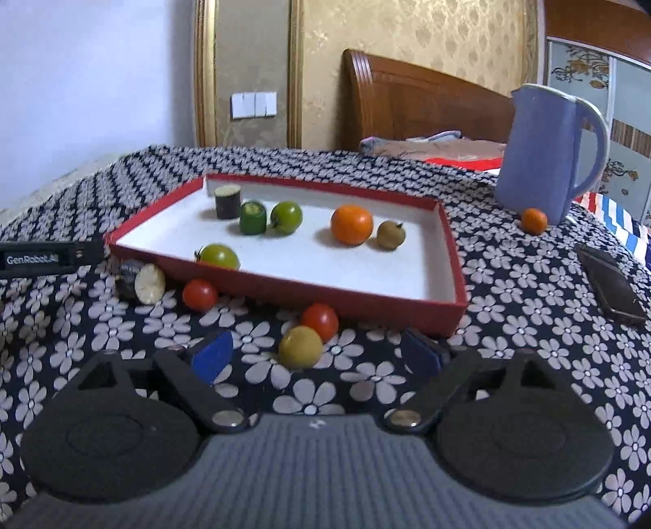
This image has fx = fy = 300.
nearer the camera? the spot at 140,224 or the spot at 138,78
the spot at 140,224
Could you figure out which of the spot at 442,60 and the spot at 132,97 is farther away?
the spot at 442,60
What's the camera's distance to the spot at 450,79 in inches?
55.6 inches
